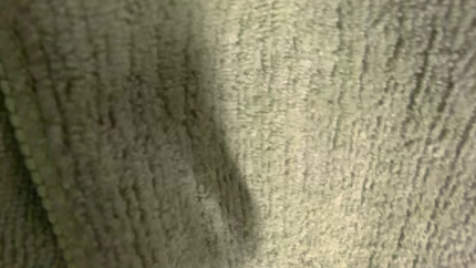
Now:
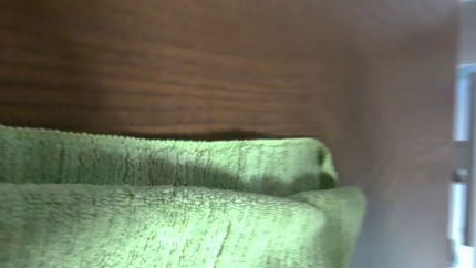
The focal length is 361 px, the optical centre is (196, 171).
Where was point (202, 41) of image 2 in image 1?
out of view
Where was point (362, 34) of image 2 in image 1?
out of view
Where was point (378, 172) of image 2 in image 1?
hidden
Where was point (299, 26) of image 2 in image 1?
out of view
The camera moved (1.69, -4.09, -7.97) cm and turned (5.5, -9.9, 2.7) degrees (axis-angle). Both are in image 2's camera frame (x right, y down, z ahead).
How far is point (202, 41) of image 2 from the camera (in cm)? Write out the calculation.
Same point in image 1: out of view, so can't triangulate
Depth ≈ 18.9 cm
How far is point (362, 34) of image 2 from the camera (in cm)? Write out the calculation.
Same point in image 1: out of view, so can't triangulate
Depth ≈ 33.7 cm
